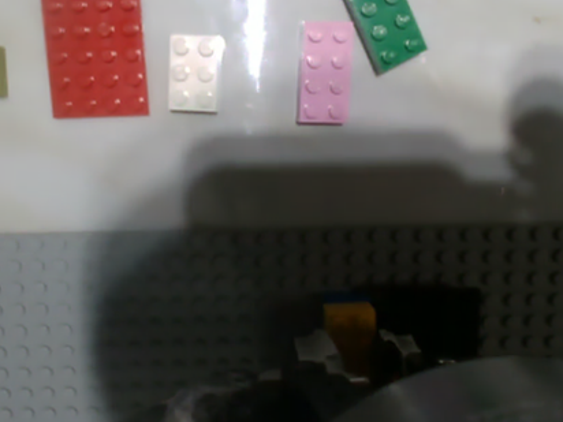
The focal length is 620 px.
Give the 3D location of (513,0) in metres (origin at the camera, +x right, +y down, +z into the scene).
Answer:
(0.076, -0.069, 0.209)

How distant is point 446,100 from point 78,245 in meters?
0.136

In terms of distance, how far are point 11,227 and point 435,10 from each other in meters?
0.161

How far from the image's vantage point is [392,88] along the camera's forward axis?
21.2 cm

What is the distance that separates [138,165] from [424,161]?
99 millimetres

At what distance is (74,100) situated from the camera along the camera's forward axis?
20.3 centimetres

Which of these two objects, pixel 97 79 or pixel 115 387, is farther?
pixel 115 387

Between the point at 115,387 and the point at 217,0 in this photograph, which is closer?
the point at 217,0

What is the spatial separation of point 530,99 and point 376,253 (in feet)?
0.241

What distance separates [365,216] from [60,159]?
0.352 feet

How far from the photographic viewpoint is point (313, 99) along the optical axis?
205mm

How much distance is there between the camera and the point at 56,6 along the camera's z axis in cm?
19.7

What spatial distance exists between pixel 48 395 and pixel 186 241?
0.251ft

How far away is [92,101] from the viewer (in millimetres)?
203

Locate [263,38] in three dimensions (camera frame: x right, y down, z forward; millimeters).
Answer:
(-6, -57, 206)

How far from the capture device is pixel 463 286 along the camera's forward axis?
225 mm

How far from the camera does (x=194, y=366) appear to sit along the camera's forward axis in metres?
0.224

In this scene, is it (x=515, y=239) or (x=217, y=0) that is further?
(x=515, y=239)

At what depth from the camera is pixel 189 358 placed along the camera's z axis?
0.733 feet

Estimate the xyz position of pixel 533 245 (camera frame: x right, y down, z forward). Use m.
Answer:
(0.089, 0.012, 0.225)

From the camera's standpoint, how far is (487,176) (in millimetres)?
220
